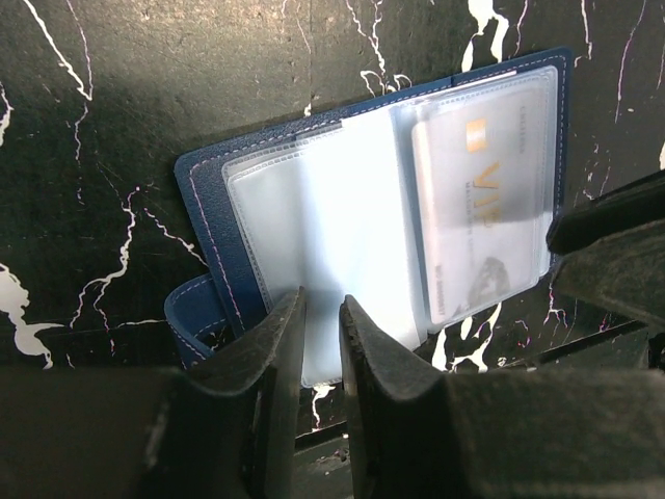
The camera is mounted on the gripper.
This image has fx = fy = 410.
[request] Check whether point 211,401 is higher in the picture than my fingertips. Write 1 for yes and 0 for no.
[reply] 0
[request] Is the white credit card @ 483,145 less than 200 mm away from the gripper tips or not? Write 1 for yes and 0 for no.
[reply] 1
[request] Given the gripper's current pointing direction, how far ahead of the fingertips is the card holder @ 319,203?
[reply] 19 mm
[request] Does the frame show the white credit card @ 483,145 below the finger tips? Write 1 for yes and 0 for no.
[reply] 0
